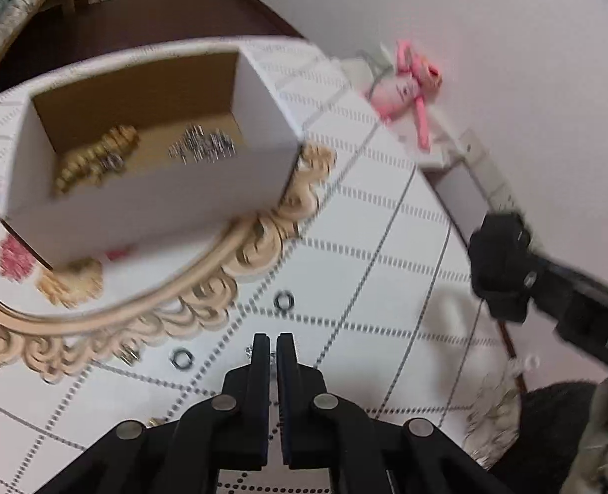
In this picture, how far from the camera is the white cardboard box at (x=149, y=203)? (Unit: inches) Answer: Depth: 6.0in.
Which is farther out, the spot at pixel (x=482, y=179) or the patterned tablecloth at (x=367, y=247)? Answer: It would be the spot at pixel (x=482, y=179).
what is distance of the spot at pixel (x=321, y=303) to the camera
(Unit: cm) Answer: Maybe 20.3cm.
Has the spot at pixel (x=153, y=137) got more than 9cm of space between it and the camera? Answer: yes
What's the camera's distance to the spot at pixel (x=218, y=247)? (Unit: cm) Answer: I'd say 20.0cm.
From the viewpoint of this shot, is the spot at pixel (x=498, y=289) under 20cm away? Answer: yes
